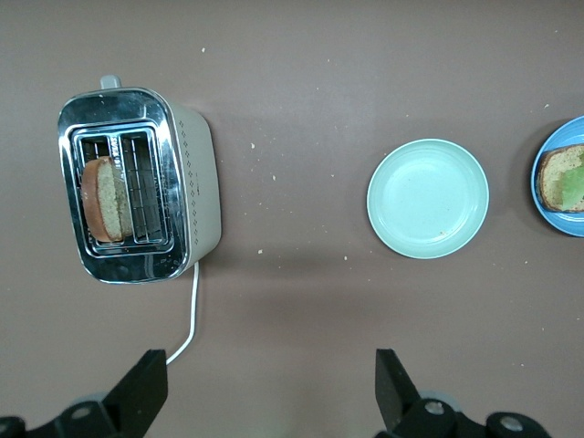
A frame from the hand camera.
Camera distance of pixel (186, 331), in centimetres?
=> About 66.1 centimetres
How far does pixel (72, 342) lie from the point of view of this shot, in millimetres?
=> About 679 millimetres
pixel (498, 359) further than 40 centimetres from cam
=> Yes
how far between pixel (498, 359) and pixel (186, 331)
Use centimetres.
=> About 57.4 centimetres
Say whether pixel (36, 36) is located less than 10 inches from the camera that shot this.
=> No
